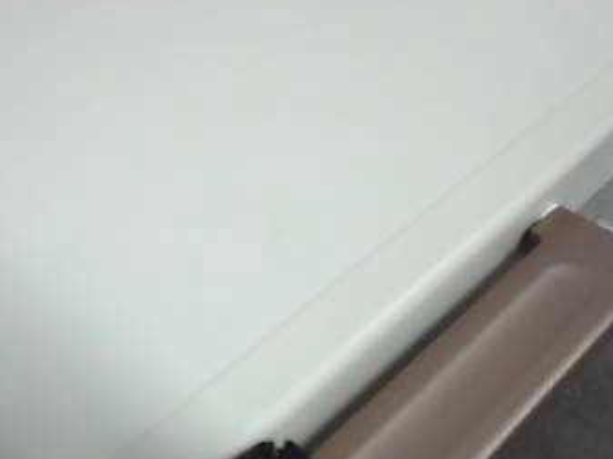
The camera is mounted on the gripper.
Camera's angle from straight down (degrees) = 45
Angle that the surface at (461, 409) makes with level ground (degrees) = 1
